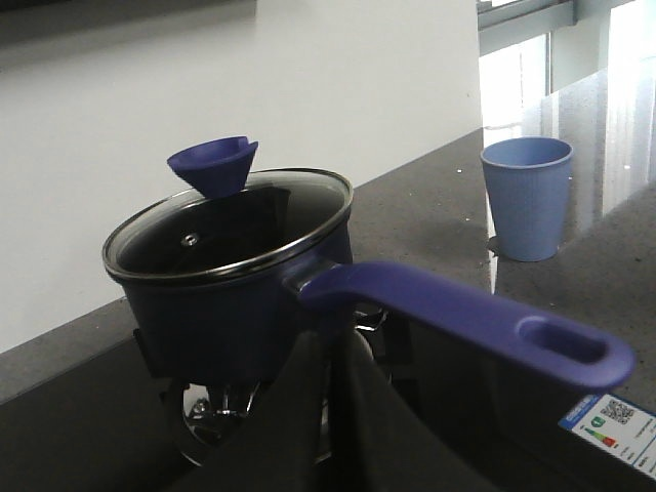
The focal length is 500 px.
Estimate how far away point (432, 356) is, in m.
0.410
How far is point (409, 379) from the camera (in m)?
0.391
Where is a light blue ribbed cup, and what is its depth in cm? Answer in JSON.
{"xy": [527, 169], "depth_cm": 45.3}
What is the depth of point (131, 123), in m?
0.529
